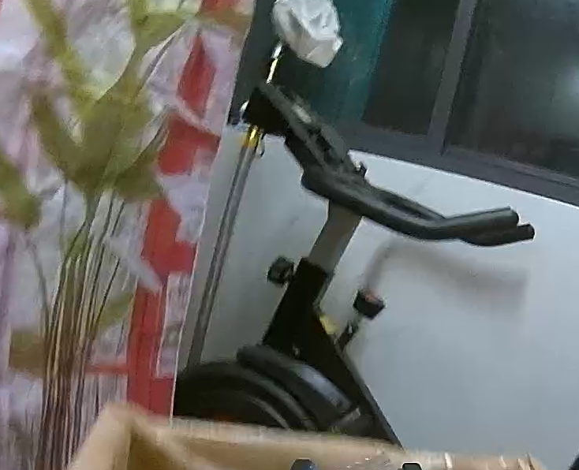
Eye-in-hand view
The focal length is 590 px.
How far off is the point at (x=308, y=213) from whoever took this picture in centimeters? Digits only.
Answer:
135.9
I need to know: is the point at (x=554, y=368) nearer the camera than the point at (x=102, y=343) is?
Answer:
No.
depth from camera for the point at (x=42, y=330)
Answer in centimeters. Digits only.
Answer:
61.7
From where the camera stands, is the point at (x=24, y=136) or the point at (x=402, y=142) closer?
Answer:
point at (x=24, y=136)
how far is the point at (x=308, y=213) from the point at (x=24, y=136) in real life
Answer in centimeters. Digits only.
Answer:
86.9
i need the depth for the point at (x=35, y=39)
Answer in centimeters. Digits only.
Answer:
52.7
Give the 3D distance separating the point at (x=35, y=39) and the point at (x=102, y=343). Answer in centimeters. Digits only.
Answer:
37.1
